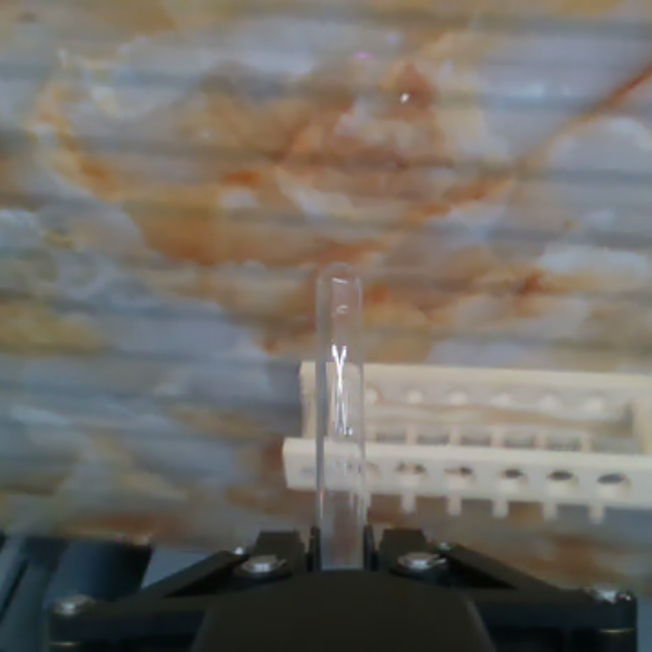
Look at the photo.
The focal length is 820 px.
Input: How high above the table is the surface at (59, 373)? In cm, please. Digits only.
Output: 0.0
